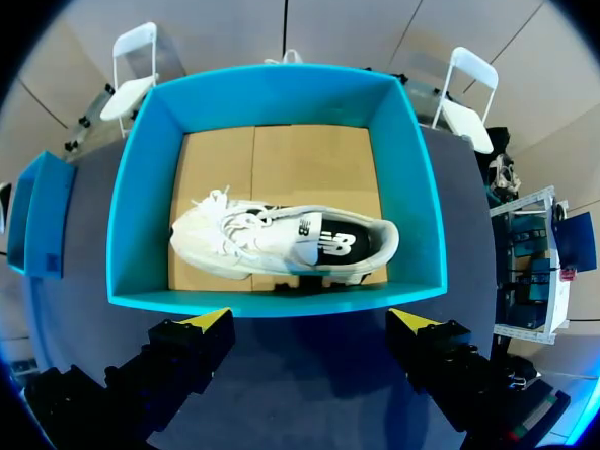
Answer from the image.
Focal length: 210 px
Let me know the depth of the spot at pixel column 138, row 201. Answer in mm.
Approximately 226 mm
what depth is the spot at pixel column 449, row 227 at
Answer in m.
Approximately 0.345 m
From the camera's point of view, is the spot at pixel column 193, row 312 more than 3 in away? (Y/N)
Y
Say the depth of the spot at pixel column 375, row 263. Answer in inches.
Approximately 8.3 in
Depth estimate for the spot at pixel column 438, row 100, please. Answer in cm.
Approximately 149.2 cm
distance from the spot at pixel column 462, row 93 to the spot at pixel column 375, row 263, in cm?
Approximately 223.1 cm
